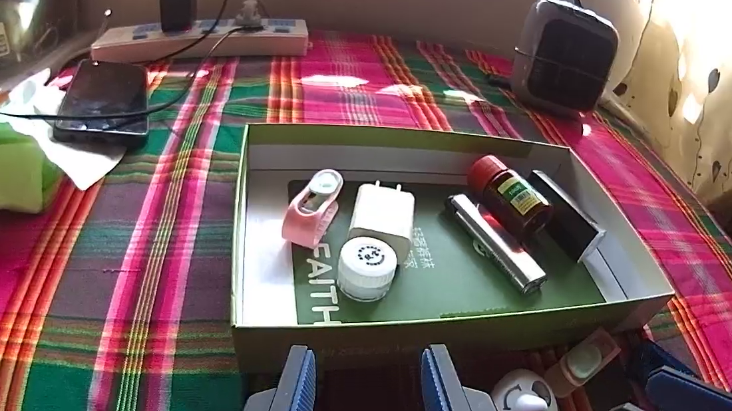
With fingers that open to 10 mm, is the white jar narrow enough for the gripper to close around it?
Answer:
no
Picture-wise, does getting the green cardboard box located at (433,329) to the red-capped bottle require moving it down or up?
Answer:
up
The silver lighter stays where it is. Does the pink clip need to be moved left or right to reach it?
Answer:
right
Does the phone appear to the left or to the right of the silver lighter in the frame?
Answer:
left
Given that the pink clip won't move, must the green cardboard box located at (433,329) go left or right to reach it?
Answer:
left
